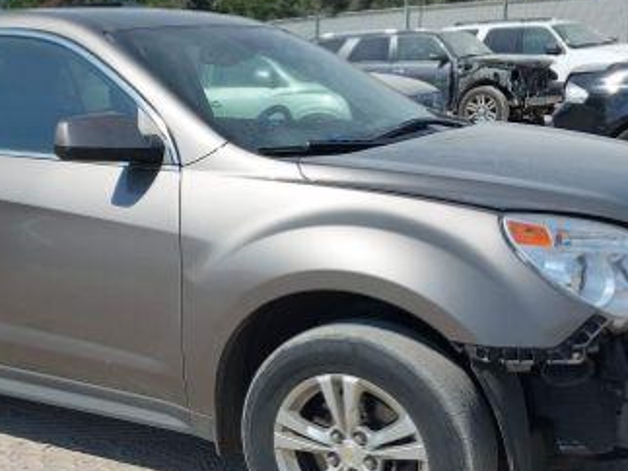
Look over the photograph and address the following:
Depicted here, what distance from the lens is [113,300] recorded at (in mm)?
3724

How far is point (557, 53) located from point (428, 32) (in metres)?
2.41

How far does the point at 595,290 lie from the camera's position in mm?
3102

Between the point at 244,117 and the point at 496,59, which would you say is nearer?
the point at 244,117

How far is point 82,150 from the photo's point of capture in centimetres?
354

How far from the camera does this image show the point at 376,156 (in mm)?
3619

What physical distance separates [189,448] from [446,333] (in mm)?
1721

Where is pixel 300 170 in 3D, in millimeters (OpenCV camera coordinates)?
(-45, -208, 3460)

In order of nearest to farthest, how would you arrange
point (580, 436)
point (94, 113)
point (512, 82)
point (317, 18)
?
point (580, 436) → point (94, 113) → point (512, 82) → point (317, 18)

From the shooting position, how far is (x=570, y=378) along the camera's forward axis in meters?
3.16

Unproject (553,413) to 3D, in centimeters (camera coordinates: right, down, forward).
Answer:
(70, 53, 324)

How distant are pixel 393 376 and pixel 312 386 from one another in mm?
297

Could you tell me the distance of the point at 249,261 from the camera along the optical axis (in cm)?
343

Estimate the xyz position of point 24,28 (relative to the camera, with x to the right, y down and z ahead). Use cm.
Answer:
(-113, -81, 415)

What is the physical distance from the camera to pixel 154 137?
3.66 metres

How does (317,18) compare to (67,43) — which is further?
(317,18)

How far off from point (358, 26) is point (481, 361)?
3566 cm

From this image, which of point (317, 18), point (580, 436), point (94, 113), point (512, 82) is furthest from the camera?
point (317, 18)

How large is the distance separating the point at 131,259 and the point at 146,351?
0.32 meters

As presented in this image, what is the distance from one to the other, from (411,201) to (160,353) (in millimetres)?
1038

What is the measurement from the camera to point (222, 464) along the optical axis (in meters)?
4.33

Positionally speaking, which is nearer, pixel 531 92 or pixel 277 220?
pixel 277 220

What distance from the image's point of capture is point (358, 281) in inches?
128
